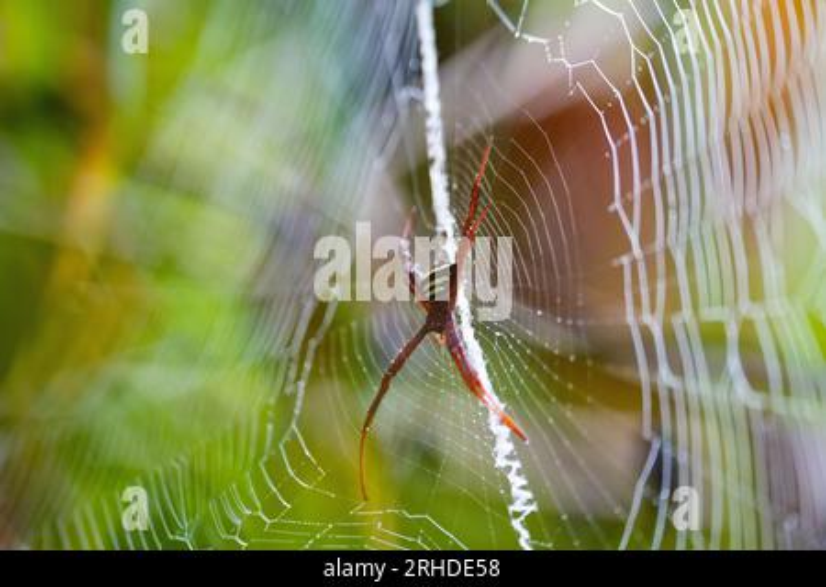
<question>Tell me how wide the spider at column 439, row 321 is. [metres]</question>
<answer>roughly 0.020 m</answer>
<question>wondering how long the spider at column 439, row 321 is
[metres]</question>
<answer>0.044 m, roughly.</answer>
